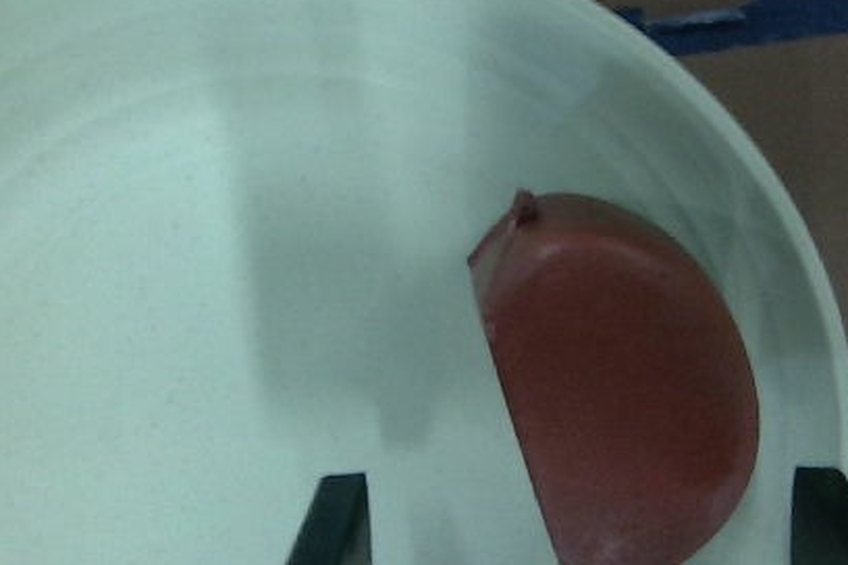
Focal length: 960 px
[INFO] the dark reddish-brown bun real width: 3.8 cm
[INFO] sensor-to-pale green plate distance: 17.3 cm
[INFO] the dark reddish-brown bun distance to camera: 14.8 cm
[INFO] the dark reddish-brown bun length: 6.3 cm
